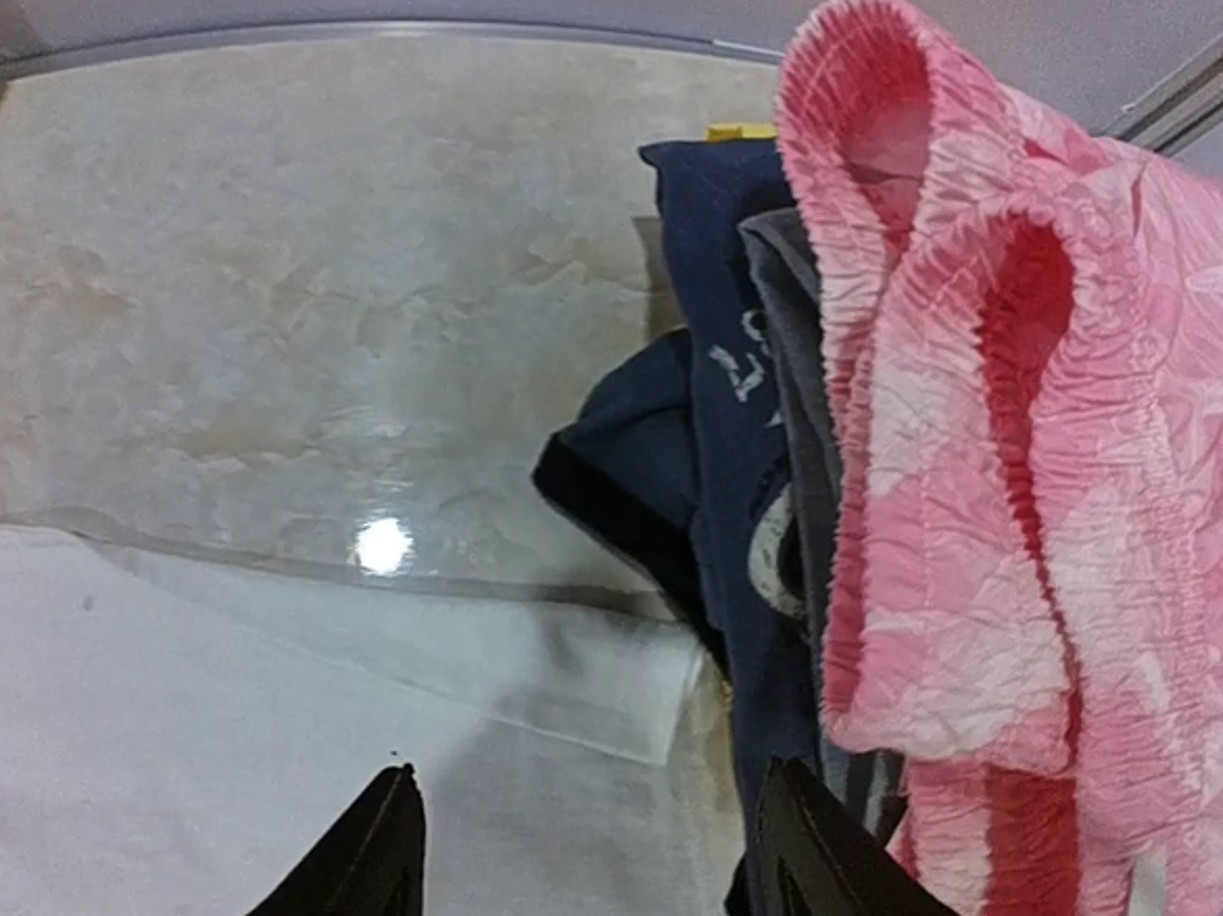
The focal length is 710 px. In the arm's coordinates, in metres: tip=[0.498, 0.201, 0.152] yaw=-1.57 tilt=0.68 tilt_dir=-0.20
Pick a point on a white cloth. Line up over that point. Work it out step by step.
White cloth: at (147, 729)
Spot straight below the gripper: (526, 691)
Offset right in the picture ≈ -0.137 m
Offset up in the picture ≈ -0.019 m
Picture right, in the arm's axes = (cos(yaw), sin(yaw)) = (cos(-1.57), sin(-1.57)) = (0.001, -1.000)
Picture up, in the arm's axes = (-sin(yaw), cos(yaw)) = (1.000, 0.001)
Move = offset right × picture right + offset up × picture up = -0.137 × (0.001, -1.000) + (-0.019) × (1.000, 0.001) = (-0.019, 0.137) m
Goal = tip + move = (0.498, 0.201) + (-0.019, 0.137) = (0.479, 0.338) m
Distance to move = √((-0.019)² + 0.137²) = 0.138 m
Lined up already (within 0.02 m)? 0.138 ≥ 0.02, so no
